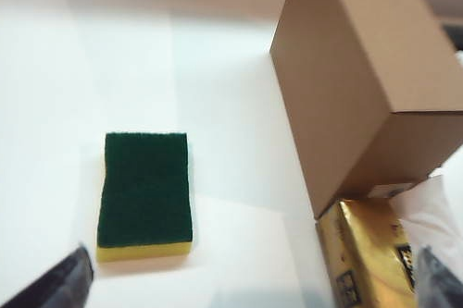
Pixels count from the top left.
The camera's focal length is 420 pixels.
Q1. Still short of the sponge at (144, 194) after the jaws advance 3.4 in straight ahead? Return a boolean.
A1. true

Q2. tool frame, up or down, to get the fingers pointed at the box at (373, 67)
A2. down

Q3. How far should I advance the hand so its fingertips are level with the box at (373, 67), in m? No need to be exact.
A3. about 0.22 m

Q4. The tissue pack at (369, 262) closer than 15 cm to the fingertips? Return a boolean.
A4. false

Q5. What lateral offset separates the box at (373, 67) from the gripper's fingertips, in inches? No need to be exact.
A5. 3 in right

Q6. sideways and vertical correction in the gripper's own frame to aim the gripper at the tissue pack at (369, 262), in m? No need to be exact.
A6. 0.07 m right, 0.20 m down

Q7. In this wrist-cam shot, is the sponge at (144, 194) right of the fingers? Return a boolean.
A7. false

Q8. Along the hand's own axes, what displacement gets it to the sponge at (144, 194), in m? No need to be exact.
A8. 0.11 m left, 0.16 m down, 0.20 m forward

